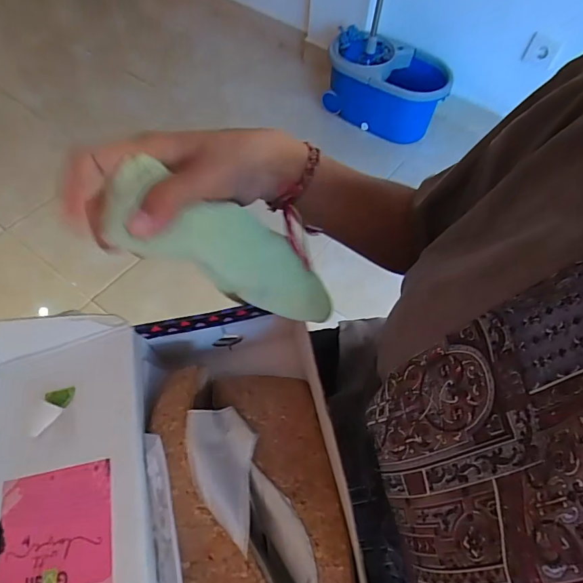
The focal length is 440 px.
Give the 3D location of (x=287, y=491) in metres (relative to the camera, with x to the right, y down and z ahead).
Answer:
(-0.003, 0.153, 0.336)

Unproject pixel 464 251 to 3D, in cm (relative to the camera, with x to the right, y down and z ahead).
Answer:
(10.7, -2.5, 27.2)

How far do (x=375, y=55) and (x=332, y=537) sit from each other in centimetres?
168.8

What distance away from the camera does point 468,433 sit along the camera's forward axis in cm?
23.1

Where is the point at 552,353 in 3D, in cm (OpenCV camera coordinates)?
(11.9, 2.8, 20.0)

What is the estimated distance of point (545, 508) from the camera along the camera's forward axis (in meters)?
0.184

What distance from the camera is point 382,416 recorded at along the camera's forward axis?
28.2cm

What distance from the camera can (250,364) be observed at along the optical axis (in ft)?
1.454

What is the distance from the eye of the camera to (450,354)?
0.801ft

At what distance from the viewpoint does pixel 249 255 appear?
301 millimetres

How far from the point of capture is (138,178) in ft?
0.840

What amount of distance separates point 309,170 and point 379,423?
193 millimetres

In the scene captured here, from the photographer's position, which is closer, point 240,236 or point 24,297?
point 240,236

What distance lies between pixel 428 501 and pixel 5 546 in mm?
301

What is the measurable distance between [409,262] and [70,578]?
383mm

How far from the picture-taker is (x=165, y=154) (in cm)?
27.5

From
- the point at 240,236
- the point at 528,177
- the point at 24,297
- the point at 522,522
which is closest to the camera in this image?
the point at 522,522

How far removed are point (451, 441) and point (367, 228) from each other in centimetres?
22.3

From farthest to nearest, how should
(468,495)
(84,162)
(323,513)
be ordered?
(84,162) → (323,513) → (468,495)

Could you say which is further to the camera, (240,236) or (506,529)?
(240,236)

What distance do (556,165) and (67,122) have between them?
1.869 meters

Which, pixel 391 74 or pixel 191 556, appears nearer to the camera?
pixel 191 556

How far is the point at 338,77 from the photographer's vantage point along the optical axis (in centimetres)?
162.7
